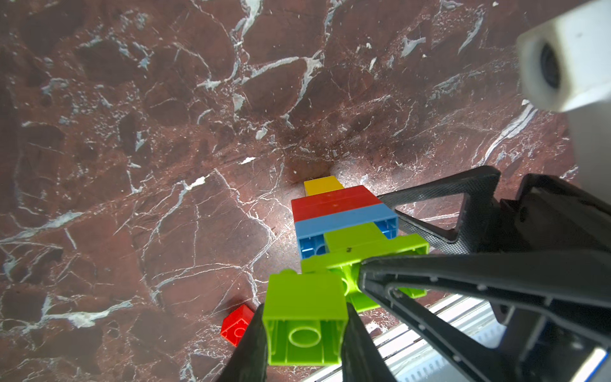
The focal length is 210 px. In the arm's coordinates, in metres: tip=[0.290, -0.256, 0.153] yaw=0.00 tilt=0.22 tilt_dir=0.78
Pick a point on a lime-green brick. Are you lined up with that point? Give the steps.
Lime-green brick: pixel (304, 298)
Going straight down, the gripper lands at: (305, 311)
Offset right in the image ≈ -0.001 m
Offset up in the image ≈ 0.014 m
Image right, in the arm's axes = (cos(yaw), sin(yaw)) = (cos(0.00), sin(0.00)) = (1.000, 0.000)
Image up, in the arm's axes = (-sin(yaw), cos(yaw)) = (0.000, 1.000)
Move = offset right × image right + offset up × image up = -0.001 × (1.000, 0.000) + 0.014 × (0.000, 1.000) = (-0.001, 0.014) m
Goal = tip + move = (0.290, -0.256) + (-0.001, 0.014) = (0.289, -0.242) m
Distance to move = √((-0.001)² + 0.014²) = 0.014 m
Lined up (within 0.02 m)? 0.014 < 0.02, so yes
